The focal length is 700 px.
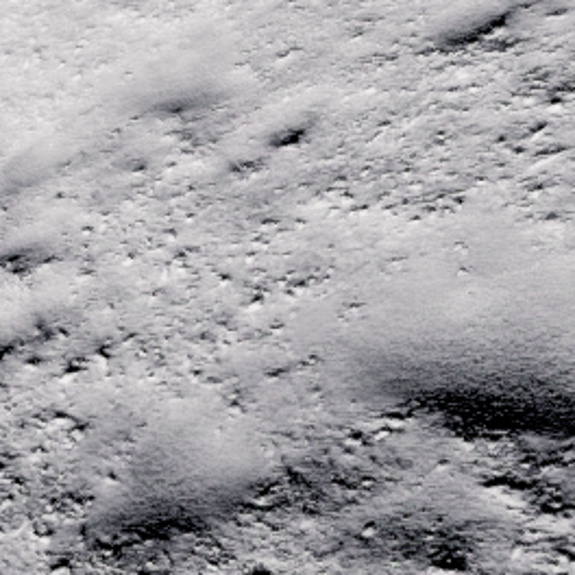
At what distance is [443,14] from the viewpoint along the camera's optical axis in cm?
573

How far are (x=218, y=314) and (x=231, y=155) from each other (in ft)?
5.21

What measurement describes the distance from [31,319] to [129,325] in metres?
0.91

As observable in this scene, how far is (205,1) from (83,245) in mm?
3204

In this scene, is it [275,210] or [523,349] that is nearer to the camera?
[523,349]

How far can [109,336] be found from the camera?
4584 millimetres

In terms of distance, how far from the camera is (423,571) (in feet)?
9.25

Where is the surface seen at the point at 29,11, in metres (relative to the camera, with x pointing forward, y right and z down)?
(8.27, -3.03, -3.17)

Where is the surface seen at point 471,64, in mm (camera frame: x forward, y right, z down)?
(5217, 1139, -1412)

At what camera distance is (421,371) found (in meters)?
3.60

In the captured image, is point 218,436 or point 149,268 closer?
point 218,436

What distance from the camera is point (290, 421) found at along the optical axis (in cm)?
363

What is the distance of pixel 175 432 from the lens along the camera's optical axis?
3834 mm

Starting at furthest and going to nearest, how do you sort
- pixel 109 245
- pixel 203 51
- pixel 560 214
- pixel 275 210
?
pixel 203 51
pixel 109 245
pixel 275 210
pixel 560 214

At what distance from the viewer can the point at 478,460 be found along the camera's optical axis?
313cm

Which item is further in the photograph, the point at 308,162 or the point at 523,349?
the point at 308,162

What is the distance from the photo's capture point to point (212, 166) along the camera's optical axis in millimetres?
5515

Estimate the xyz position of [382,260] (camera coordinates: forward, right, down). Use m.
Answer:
(4.28, 0.51, -0.13)

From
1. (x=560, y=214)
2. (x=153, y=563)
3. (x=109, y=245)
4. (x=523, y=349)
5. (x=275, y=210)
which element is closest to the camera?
(x=153, y=563)

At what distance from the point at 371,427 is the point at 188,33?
5.02 meters

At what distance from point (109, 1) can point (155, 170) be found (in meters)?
3.13

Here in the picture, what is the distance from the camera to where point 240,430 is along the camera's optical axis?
12.1 ft

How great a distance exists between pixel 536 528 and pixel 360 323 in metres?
1.48
